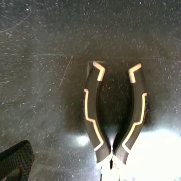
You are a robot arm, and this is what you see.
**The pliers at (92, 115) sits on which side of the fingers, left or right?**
Left.

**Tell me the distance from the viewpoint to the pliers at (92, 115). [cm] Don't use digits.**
Fourteen centimetres.

